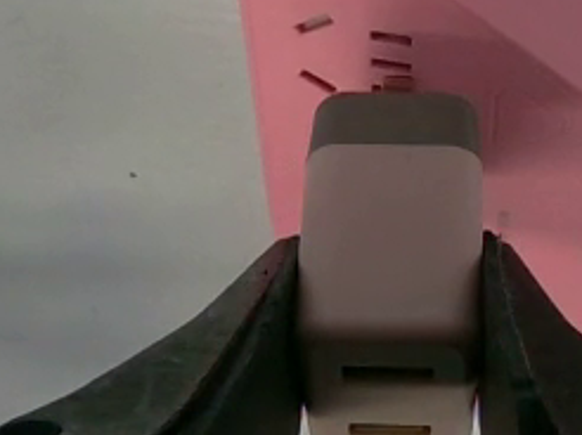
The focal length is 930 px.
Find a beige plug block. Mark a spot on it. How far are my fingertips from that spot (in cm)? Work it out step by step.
Where the fingertips would meet: at (392, 262), depth ~ 14.9 cm
Beige plug block: at (391, 209), depth ~ 13.3 cm
Ahead = object depth - fingertip depth = 13.3 - 14.9 = -1.6 cm
Right of the fingertips ~ 0.0 cm
Down from the fingertips ~ -1.0 cm
Total distance = sqrt(ahead**2 + right**2 + down**2) = sqrt((-1.6)**2 + 0.0**2 + (-1.0)**2) = 1.9 cm
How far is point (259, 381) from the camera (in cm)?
8.8
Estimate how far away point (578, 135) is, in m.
0.17
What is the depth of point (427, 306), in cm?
11.1
